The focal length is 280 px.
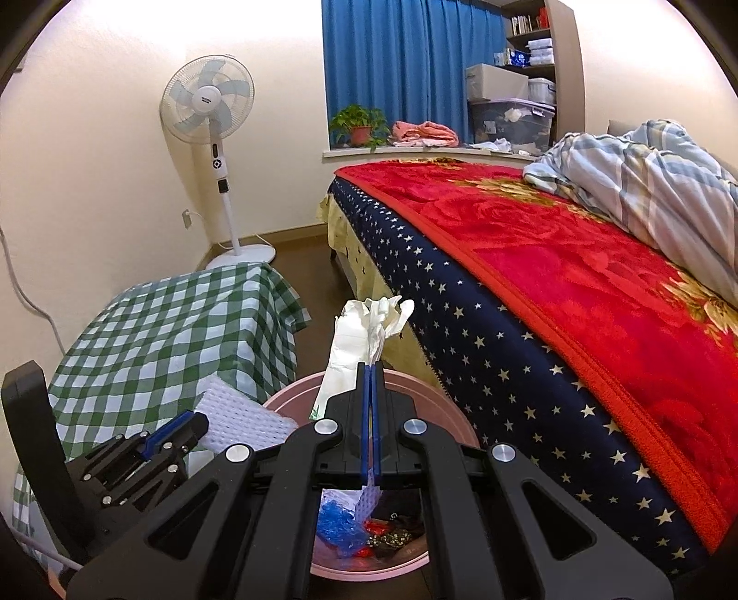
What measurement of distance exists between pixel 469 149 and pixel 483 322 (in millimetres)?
1757

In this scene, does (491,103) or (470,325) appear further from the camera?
(491,103)

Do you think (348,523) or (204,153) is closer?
(348,523)

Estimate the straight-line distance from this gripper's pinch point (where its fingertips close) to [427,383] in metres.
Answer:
0.21

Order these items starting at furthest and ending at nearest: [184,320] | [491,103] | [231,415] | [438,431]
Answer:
[491,103], [184,320], [231,415], [438,431]

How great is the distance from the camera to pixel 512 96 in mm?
1635

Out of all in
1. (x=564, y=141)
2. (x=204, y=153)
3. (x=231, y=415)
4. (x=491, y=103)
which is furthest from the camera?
(x=491, y=103)

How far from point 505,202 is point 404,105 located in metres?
1.99

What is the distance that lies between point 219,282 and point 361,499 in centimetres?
48.3

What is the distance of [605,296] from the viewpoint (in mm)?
196

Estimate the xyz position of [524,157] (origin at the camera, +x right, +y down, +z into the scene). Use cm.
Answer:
(114.2, -106.8, 165.0)

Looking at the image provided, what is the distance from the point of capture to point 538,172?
674mm

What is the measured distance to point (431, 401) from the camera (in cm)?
31.2

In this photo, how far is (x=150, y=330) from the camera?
1.361ft

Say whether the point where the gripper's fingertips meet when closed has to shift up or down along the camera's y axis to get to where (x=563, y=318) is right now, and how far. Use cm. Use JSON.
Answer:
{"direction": "up", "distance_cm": 2.4}

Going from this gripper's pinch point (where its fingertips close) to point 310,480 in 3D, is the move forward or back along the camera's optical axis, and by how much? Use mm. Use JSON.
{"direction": "back", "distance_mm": 72}

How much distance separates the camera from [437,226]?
367mm

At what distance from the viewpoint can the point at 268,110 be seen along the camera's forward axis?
46.37 inches

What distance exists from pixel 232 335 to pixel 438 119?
7.767 ft

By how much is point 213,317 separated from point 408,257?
1.065ft

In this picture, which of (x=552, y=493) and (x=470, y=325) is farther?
(x=470, y=325)

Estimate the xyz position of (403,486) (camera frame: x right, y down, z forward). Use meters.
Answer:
(0.010, 0.050, 0.065)

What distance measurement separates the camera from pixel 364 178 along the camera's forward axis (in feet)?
2.36

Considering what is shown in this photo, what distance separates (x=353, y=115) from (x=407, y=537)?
1926 millimetres

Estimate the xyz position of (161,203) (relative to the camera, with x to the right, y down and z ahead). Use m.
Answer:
(-0.849, -0.411, 0.884)

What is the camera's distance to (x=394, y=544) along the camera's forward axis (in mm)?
291

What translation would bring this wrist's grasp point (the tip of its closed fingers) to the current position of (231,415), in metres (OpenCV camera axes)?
(-0.111, 0.053, 0.067)
